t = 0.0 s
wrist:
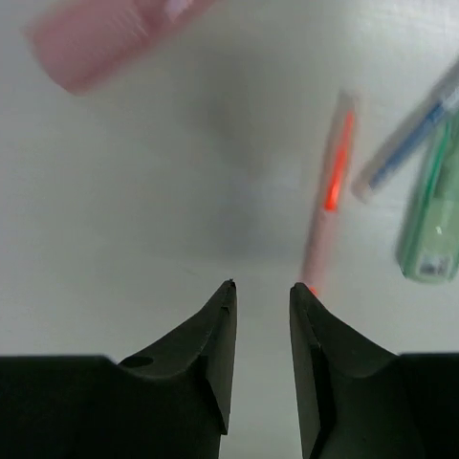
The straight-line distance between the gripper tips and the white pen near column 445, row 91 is 10.7cm.
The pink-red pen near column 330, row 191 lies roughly 6.0cm from the fingertips.
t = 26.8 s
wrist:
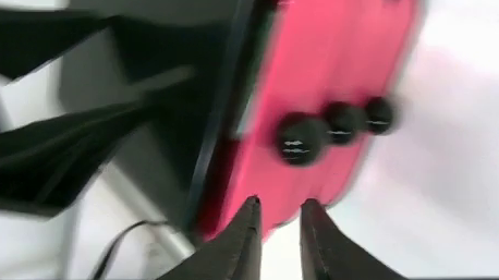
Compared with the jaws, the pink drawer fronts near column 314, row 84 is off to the right.
